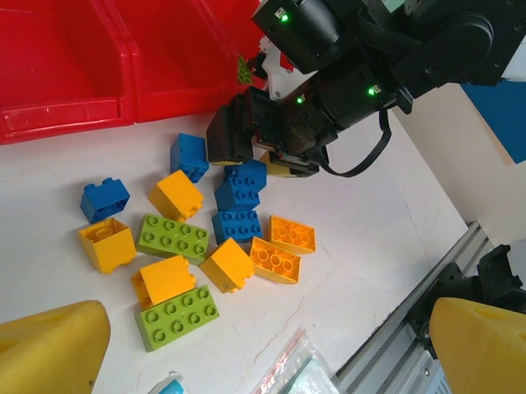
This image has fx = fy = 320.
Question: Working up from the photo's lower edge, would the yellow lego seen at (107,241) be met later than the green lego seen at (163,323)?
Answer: yes

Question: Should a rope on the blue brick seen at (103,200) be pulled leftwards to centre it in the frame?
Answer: no

